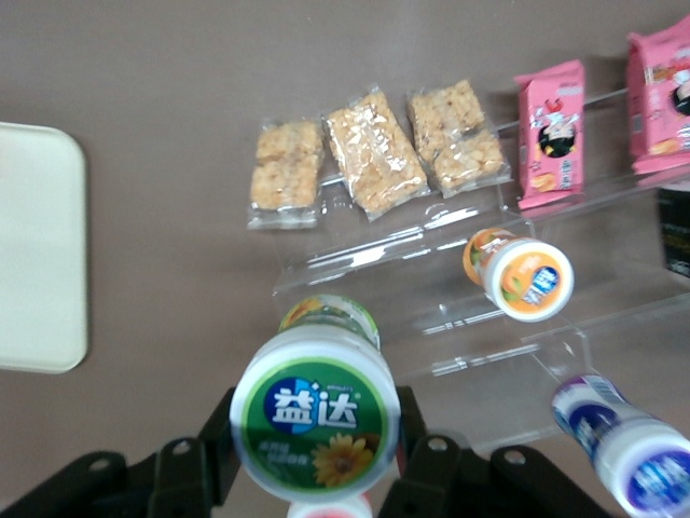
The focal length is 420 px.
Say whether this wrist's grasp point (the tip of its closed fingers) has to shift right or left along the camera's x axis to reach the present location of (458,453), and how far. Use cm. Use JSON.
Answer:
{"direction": "right", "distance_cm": 3.7}

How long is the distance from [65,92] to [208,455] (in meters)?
0.457

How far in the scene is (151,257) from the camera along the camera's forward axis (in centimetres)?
45.0

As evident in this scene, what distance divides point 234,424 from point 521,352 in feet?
1.348

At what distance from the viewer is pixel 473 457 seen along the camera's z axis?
108 millimetres

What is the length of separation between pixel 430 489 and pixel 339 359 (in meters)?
0.050

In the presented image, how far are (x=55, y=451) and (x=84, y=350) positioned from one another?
0.141m

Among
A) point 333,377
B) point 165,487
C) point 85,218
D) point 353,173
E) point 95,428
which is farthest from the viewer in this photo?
point 95,428

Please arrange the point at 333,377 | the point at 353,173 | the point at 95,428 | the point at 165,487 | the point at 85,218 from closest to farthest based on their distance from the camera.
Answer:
the point at 165,487, the point at 333,377, the point at 353,173, the point at 85,218, the point at 95,428

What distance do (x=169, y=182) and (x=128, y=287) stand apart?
12.6 cm

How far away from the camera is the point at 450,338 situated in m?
0.463

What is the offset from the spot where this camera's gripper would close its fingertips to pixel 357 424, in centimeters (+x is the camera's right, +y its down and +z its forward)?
(1.2, -0.3, -2.8)

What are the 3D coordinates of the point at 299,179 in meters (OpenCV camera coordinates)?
(-0.046, -0.074, 0.383)

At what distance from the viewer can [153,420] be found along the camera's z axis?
1.591 ft

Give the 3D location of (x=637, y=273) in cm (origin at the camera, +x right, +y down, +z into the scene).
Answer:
(31.4, 1.5, 44.8)

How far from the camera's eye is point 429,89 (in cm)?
41.5

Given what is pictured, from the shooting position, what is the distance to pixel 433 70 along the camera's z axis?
41.3 cm

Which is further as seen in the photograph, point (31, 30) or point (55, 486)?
point (31, 30)

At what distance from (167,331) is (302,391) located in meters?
0.390

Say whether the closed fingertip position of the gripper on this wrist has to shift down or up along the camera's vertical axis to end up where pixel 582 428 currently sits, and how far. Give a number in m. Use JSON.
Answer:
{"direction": "down", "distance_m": 0.061}

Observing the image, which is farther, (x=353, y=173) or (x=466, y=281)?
(x=466, y=281)

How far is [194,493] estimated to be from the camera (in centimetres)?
8.2

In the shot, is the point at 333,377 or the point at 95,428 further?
the point at 95,428

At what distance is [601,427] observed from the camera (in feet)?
0.857

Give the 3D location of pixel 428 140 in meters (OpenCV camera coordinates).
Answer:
(0.074, -0.112, 0.390)

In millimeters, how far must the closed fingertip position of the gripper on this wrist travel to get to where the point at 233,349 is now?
340

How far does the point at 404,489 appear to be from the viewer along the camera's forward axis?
0.268 feet
